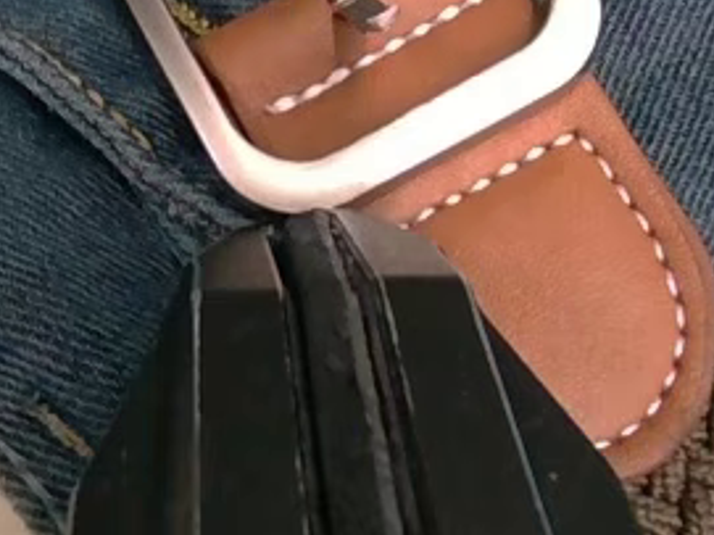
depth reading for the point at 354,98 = 10.3cm
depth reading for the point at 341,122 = 10.2cm
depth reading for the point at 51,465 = 9.8cm
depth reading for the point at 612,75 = 11.4cm
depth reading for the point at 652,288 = 9.7cm
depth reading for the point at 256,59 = 10.3cm
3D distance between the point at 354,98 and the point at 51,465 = 4.6cm
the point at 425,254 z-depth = 9.1cm
